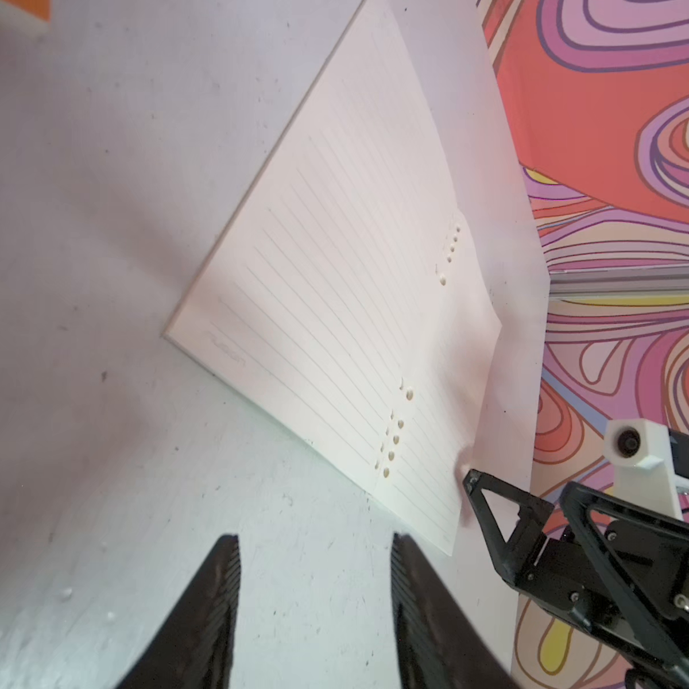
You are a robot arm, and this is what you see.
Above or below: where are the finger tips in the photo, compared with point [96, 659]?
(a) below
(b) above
(b)

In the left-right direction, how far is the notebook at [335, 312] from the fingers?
1.0 cm to the right

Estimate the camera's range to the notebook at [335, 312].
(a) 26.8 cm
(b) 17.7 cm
(b)

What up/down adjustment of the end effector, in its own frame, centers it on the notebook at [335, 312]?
1.9 cm up

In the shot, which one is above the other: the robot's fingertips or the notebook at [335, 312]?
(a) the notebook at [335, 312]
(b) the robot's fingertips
(a)

